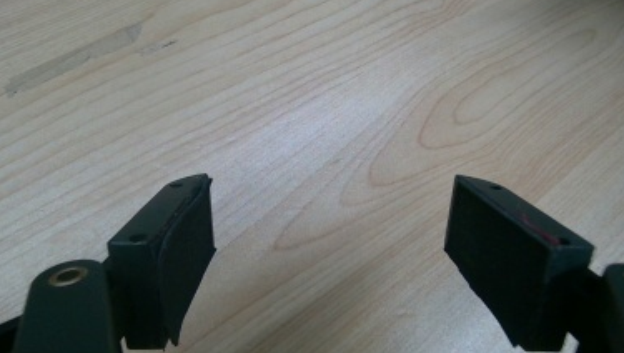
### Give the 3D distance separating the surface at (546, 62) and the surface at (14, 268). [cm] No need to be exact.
I'd say 24 centimeters.

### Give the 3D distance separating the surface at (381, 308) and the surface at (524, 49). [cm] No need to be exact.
I'd say 15 centimeters.

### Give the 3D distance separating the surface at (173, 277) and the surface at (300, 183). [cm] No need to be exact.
I'd say 8 centimeters.

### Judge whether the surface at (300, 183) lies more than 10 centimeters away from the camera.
yes

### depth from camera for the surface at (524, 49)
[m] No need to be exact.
0.19 meters, roughly.

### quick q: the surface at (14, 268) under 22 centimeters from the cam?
yes

